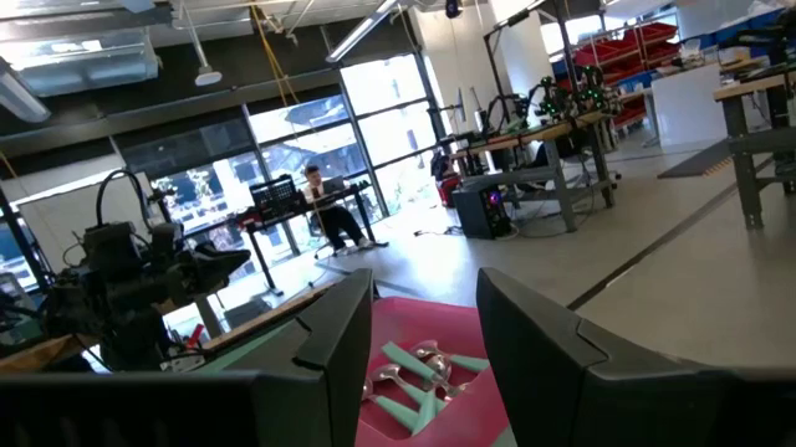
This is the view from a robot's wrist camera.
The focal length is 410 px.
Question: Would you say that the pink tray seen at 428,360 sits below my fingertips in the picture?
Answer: yes

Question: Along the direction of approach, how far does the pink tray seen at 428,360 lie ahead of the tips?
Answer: 28.9 cm

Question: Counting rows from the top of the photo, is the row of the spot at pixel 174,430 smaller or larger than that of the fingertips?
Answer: larger

